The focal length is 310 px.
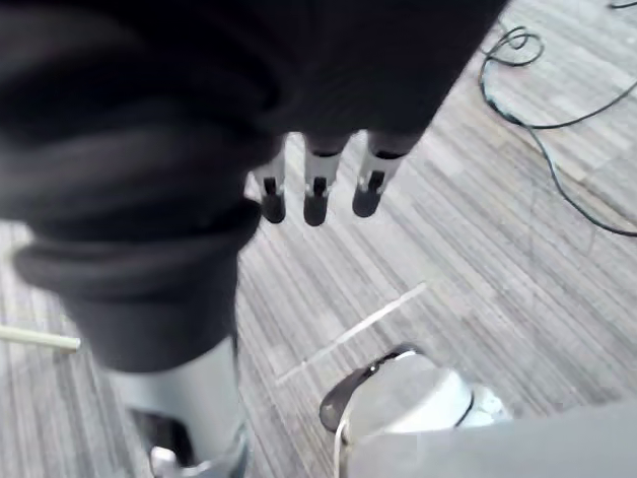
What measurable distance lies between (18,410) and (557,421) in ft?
3.198

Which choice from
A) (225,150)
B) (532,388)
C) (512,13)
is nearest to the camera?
(225,150)

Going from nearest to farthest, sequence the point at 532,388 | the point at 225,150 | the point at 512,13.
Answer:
the point at 225,150 < the point at 532,388 < the point at 512,13

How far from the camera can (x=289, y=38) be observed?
54mm

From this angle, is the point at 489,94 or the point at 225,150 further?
the point at 489,94

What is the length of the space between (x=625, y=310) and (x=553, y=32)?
0.619 m

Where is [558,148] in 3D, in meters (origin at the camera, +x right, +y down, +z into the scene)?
(0.446, -0.168, 0.597)

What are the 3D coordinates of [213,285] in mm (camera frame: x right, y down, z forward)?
(-24, 11, 70)

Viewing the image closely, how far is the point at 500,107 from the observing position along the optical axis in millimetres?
675

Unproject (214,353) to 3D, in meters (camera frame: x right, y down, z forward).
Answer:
(-0.027, 0.030, 0.078)

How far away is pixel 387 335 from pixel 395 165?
46.8cm

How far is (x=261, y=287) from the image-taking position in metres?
0.643

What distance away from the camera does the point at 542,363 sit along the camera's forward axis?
1.557ft

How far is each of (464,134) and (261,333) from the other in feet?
1.964

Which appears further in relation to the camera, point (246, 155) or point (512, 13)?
point (512, 13)

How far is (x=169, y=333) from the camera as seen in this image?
0.225ft

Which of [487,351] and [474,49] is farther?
[487,351]

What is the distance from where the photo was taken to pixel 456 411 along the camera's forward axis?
232 millimetres

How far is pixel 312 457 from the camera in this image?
1.600ft

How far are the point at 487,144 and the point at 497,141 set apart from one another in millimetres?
19

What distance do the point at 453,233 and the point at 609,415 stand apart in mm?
481

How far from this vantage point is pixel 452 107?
72.7 cm

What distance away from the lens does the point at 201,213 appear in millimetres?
61
